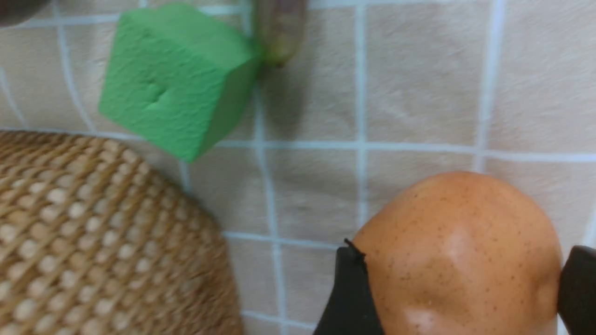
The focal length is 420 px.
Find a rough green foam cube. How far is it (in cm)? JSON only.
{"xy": [172, 78], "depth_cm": 12.4}
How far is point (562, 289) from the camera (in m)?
0.116
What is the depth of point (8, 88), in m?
0.192
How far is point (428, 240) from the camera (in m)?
0.108
